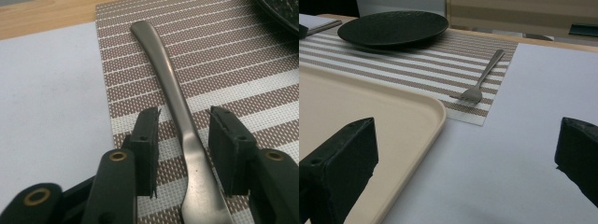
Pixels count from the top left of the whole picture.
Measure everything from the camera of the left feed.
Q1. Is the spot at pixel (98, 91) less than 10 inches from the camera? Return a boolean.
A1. True

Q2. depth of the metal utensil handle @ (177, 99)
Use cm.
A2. Approximately 12.0 centimetres.

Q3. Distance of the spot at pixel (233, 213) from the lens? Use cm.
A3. Approximately 8.9 centimetres.

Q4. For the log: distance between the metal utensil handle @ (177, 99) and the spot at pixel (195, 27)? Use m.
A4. Approximately 0.075 metres.

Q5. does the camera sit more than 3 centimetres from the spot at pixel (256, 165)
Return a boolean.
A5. True

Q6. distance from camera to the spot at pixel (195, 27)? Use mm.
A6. Approximately 160 millimetres.

